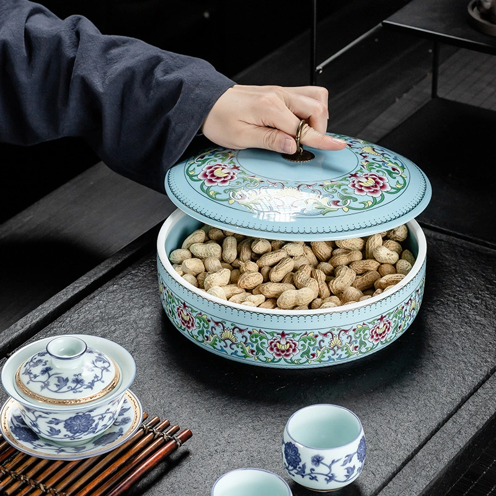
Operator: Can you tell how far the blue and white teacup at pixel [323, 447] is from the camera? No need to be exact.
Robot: 1001 mm
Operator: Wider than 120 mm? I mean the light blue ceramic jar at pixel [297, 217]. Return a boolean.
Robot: true
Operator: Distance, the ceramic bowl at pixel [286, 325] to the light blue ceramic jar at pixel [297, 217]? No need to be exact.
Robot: 97 mm
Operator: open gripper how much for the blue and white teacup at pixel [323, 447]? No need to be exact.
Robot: 66 mm
